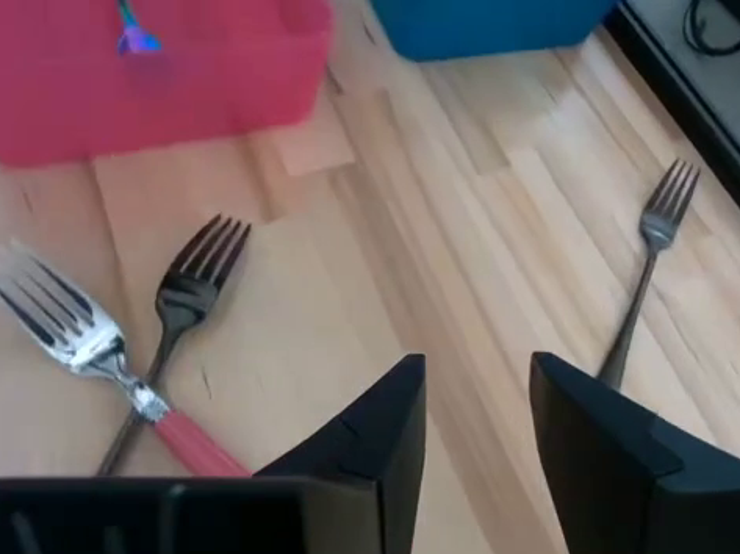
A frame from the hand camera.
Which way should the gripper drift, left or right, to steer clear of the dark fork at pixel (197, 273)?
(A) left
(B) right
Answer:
B
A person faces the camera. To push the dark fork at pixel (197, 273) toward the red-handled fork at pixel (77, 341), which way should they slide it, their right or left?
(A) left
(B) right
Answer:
B
